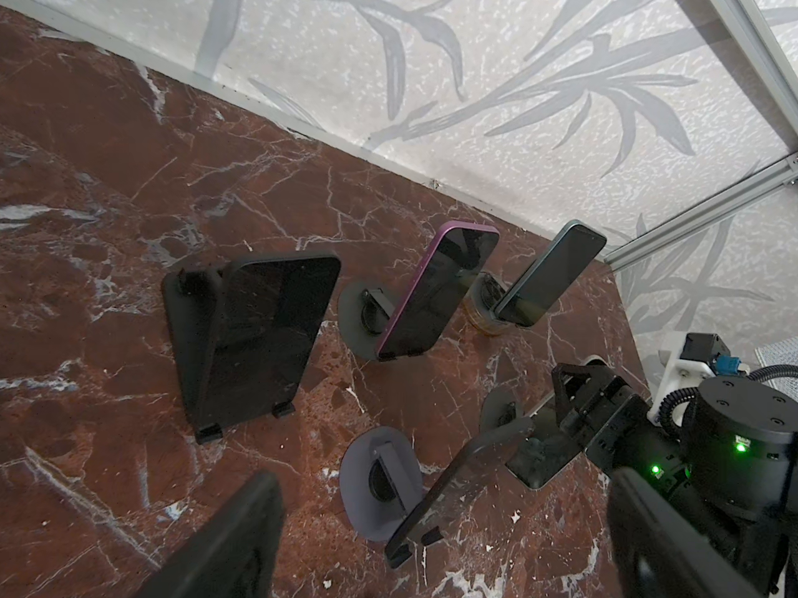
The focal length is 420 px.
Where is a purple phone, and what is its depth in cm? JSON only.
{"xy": [462, 245], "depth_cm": 35.4}
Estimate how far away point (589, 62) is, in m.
0.519
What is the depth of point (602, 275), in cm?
84.0
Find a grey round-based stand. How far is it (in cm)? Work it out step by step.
Pixel: (379, 466)
Edges: (340, 495), (420, 473)
Size in the image = √((420 - 340)² + (495 - 473)²) = 83 px
Actual size ≈ 7.9 cm
Distance = focal length × actual size / size in the image = 420 × 7.9 / 83 = 40.0 cm
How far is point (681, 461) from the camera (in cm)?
31.2
